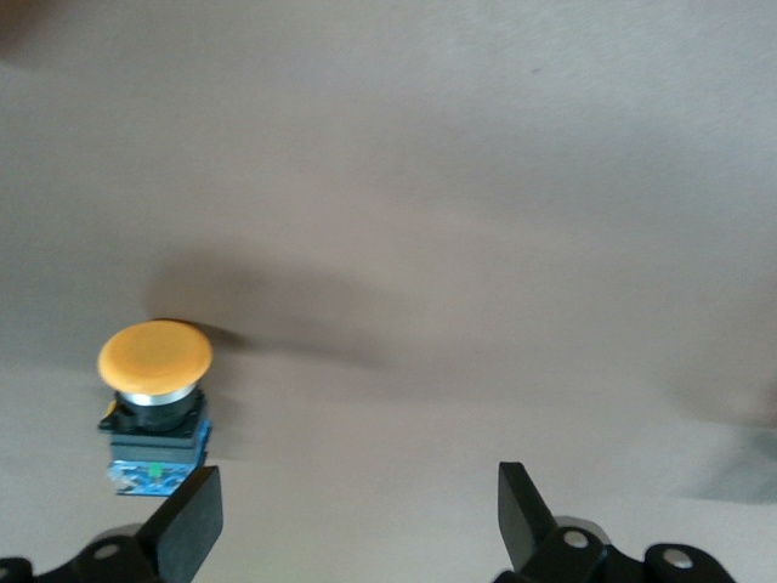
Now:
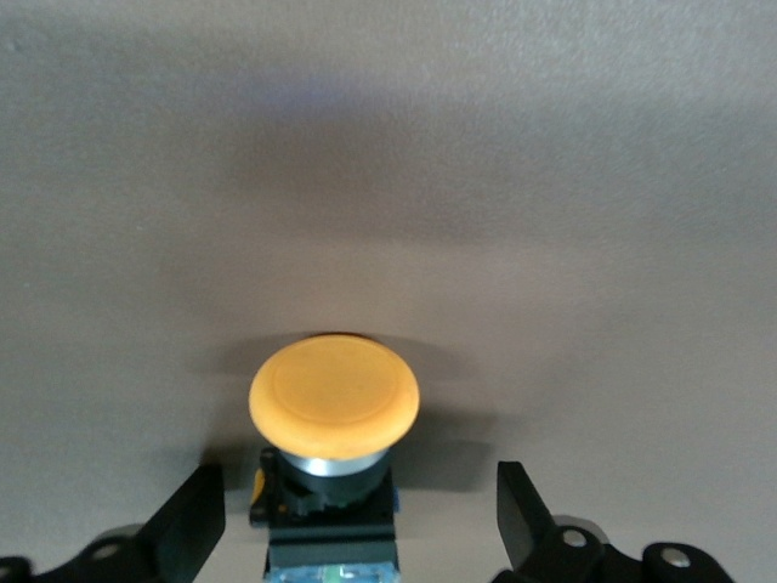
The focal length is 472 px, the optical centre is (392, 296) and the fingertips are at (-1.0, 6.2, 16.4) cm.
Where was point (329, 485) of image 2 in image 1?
[145, 411]
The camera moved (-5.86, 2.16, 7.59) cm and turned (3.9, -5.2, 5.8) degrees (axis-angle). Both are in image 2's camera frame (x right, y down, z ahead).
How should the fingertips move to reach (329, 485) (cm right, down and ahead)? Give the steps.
Same point in image 1: (145, 411)
Lens distortion: small
Without the rotation = (145, 411) rotated by (-3.9, 5.2, -5.8) degrees = (207, 462)
Disparity in x = 207 - 329 = -122 px
Pixels from centre = 207 - 392 = -185 px
Depth = (focal length · move right - pixels from centre · move ahead) / disparity = (472 · (-5.86) - (-185) · 7.59) / (-122) = (-2765.92 - (-1404.15)) / (-122) = -1361.77 / (-122) = 11.2 cm
Right of the camera = (x - centre x) · depth / focal length = (329 - 392) · 11.2 / 472 = -1.5 cm
Down from the camera = (y - centre y) · depth / focal length = (485 - 296) · 11.2 / 472 = 4.5 cm
Offset = (right, down, depth) - fingertips = (-1.5, 4.5, 11.2) - (-1.0, 6.2, 16.4) = (-0.5, -1.7, -5.2) cm
Would closing now pinch that exact spot? no
